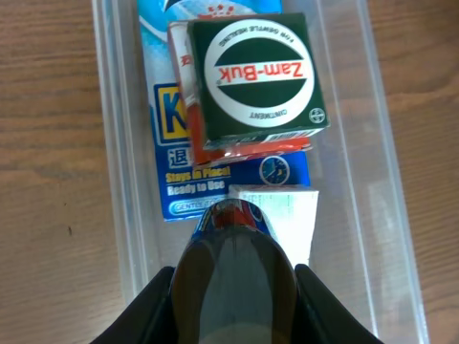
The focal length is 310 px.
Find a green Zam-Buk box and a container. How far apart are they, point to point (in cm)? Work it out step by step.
Green Zam-Buk box: pixel (261, 104), depth: about 14.9 cm
Container: pixel (361, 257), depth: about 24.7 cm
Gap across the image: about 13.6 cm
Depth gap = 24.7 - 14.9 = 9.8 cm
Total distance = sqrt(gap across the image^2 + depth gap^2) = sqrt(13.6^2 + 9.8^2) = 16.8 cm
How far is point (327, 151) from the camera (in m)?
0.252
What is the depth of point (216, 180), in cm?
20.2
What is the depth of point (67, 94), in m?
0.224
